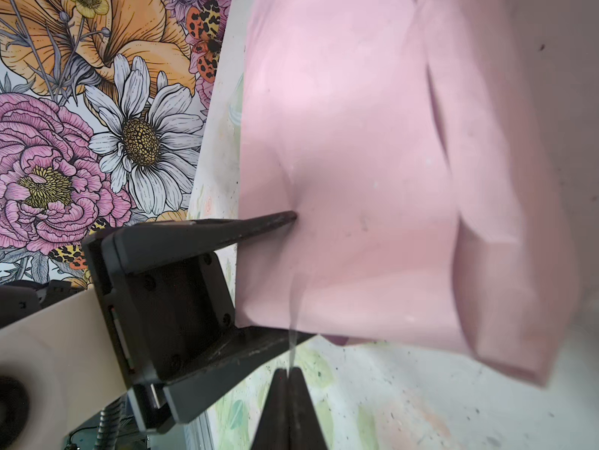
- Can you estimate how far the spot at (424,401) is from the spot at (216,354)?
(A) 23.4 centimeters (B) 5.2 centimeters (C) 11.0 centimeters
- (C)
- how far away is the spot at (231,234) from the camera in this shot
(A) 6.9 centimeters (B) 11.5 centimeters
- (B)
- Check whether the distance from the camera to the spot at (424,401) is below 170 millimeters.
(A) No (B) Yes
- (B)
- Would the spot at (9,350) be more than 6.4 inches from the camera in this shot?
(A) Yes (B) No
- (B)
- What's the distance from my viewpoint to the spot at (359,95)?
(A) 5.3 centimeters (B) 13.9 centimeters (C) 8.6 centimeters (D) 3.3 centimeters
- (C)
